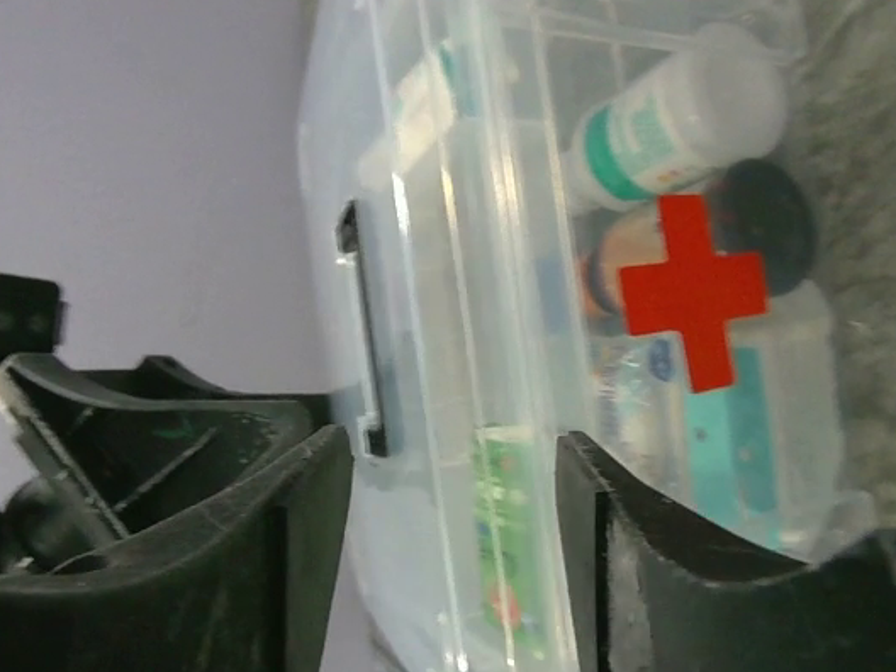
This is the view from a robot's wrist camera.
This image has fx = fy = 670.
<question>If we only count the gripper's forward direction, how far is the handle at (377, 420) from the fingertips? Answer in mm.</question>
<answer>56 mm</answer>
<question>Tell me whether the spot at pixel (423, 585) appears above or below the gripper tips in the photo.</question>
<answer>below</answer>
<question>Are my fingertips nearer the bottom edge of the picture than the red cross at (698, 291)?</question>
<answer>yes</answer>
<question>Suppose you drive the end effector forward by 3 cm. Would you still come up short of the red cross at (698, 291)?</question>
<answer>yes</answer>
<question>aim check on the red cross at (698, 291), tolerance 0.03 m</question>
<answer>no</answer>
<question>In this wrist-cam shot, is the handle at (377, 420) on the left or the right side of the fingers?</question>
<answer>left</answer>
